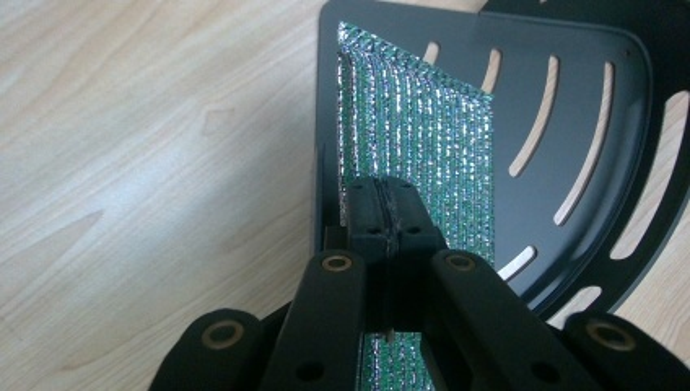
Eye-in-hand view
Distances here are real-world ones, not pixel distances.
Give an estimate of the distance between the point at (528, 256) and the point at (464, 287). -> 16.6 cm
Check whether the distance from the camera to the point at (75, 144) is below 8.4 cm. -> No
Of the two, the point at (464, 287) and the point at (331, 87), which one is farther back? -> The point at (331, 87)
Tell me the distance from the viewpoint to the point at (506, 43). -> 22.3 cm
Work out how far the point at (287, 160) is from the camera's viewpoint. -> 19.4 cm
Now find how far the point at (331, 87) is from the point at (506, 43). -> 11.8 cm
